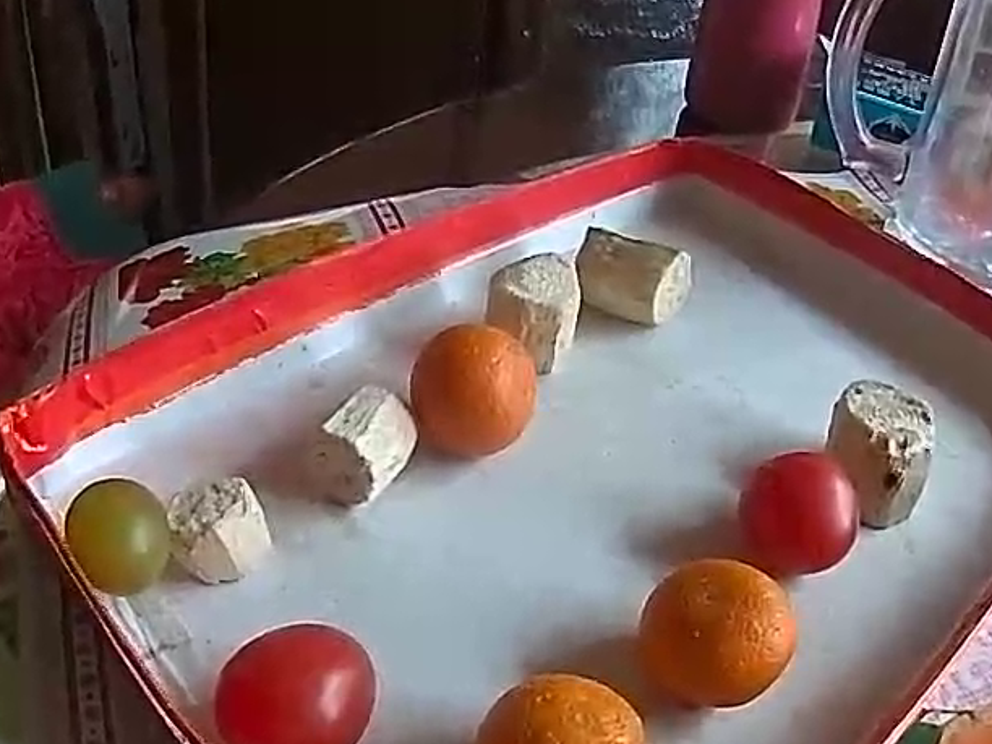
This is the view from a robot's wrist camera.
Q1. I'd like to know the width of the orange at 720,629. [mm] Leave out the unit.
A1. 35

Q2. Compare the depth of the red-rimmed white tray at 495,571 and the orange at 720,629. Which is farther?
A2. red-rimmed white tray

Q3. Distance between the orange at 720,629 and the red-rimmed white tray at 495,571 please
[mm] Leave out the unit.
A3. 65

